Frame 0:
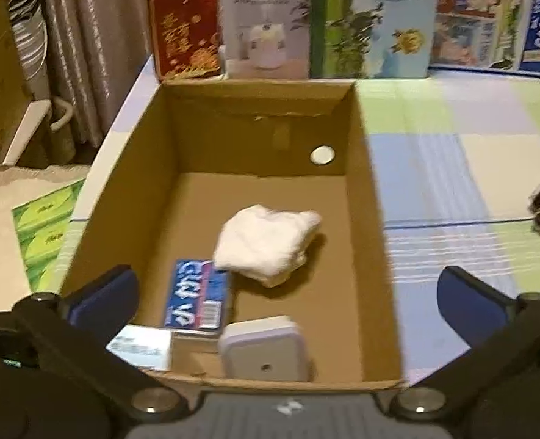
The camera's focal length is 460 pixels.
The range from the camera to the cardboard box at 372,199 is 35.5 cm.
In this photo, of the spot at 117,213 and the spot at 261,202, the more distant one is the spot at 261,202.
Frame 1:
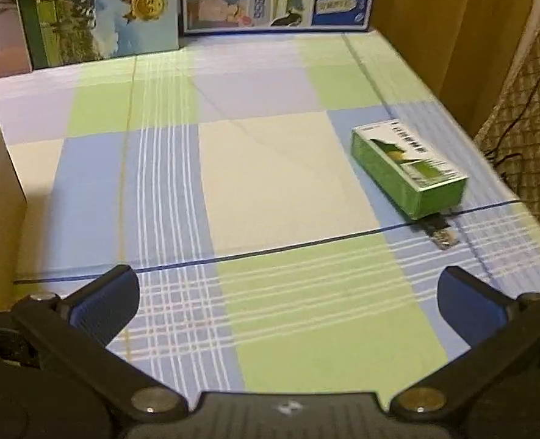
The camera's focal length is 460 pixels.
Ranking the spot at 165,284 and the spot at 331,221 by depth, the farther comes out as the spot at 331,221.
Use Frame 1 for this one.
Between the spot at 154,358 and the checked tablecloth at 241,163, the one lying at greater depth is the checked tablecloth at 241,163.
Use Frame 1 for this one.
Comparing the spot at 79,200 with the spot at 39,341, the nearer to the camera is the spot at 39,341.
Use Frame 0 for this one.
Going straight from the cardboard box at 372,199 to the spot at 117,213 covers 21.2 cm.
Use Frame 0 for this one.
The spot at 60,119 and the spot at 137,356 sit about 168.0 cm from each other.
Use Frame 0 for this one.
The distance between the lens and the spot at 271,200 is 52.1 cm.
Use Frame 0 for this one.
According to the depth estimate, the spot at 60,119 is 166.5 cm from the camera.
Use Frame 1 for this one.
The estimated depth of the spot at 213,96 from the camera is 50.9 cm.
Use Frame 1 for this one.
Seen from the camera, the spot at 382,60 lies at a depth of 59.0 cm.
